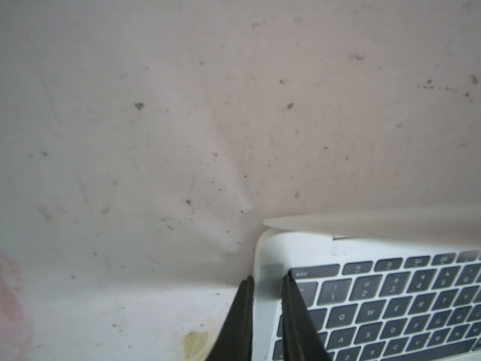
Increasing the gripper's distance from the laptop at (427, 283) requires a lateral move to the left.
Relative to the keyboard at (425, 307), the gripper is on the left.
